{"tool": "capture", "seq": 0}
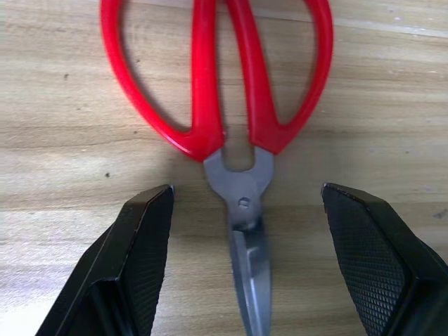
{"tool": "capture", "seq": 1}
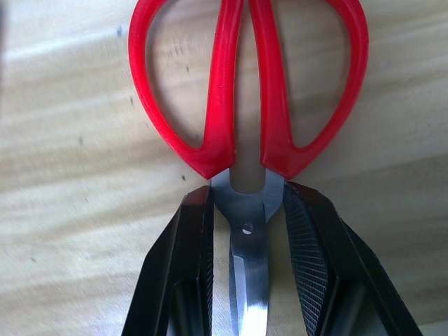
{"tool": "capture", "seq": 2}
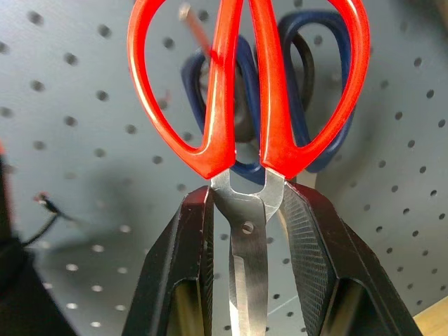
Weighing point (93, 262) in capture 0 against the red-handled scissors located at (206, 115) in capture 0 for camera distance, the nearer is point (93, 262) in capture 0.
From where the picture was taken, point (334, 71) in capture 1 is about 10.2cm away.
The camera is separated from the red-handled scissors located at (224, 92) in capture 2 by 9.5cm.
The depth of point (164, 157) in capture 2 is 18.3cm.
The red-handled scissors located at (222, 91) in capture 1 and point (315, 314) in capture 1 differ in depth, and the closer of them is point (315, 314) in capture 1.
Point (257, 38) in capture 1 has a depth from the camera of 10.1cm.
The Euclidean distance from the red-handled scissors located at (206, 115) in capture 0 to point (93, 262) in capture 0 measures 6.4cm.
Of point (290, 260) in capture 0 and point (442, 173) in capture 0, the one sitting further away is point (442, 173) in capture 0.
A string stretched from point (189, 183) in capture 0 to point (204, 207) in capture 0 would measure 1.1cm.
